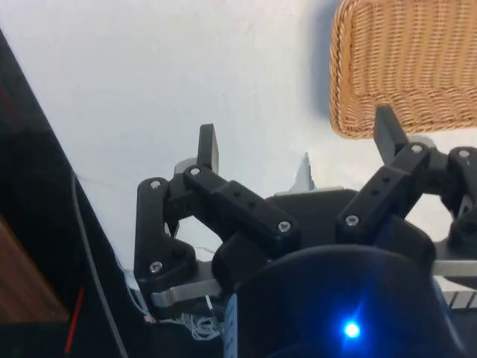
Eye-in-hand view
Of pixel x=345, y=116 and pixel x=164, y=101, pixel x=345, y=116 is higher.
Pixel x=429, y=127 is 0.061 meters above the table.
